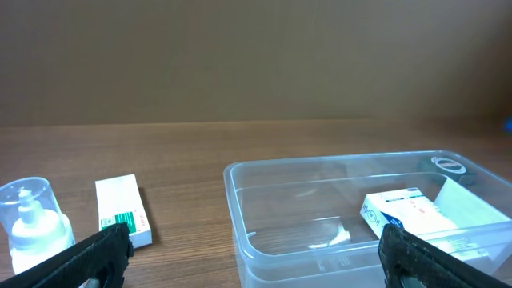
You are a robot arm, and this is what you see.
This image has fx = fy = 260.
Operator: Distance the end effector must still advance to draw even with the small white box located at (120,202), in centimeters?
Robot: 18.4
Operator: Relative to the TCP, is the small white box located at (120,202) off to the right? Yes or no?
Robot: No
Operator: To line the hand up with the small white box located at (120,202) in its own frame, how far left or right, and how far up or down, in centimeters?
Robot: left: 16.9, then down: 13.3
